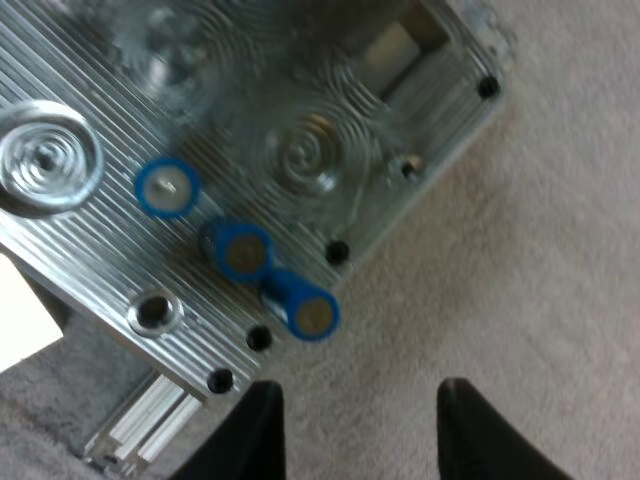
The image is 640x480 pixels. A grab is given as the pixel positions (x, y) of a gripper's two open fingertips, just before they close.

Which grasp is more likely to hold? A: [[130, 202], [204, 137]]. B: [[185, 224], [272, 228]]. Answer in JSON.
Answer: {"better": "B", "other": "misses"}

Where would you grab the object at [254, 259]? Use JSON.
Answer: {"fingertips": [[194, 287], [263, 195]]}

